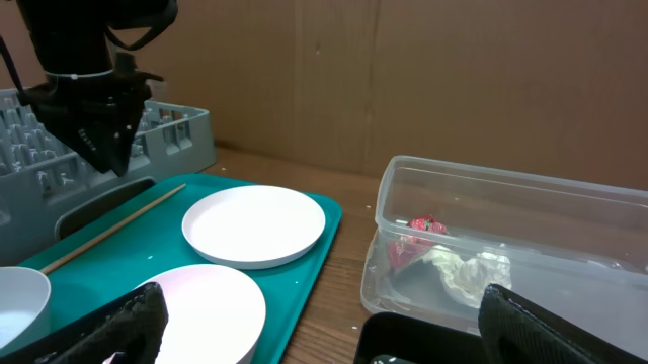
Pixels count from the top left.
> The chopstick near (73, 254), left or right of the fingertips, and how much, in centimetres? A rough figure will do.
29 centimetres left.
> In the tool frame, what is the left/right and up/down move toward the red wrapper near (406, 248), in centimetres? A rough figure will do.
8 centimetres right, 11 centimetres down.
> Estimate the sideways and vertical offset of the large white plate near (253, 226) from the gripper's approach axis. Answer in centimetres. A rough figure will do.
9 centimetres left, 17 centimetres down.
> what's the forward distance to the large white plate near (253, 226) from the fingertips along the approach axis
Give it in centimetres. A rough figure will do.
31 centimetres.
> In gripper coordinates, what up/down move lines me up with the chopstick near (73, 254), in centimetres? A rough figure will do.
16 centimetres down.
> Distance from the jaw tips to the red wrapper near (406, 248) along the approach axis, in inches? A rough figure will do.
7 inches.
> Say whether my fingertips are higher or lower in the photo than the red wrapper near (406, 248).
Lower.
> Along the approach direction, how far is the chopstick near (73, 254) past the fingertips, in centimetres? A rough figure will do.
24 centimetres.
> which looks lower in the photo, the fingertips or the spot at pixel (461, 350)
The spot at pixel (461, 350).
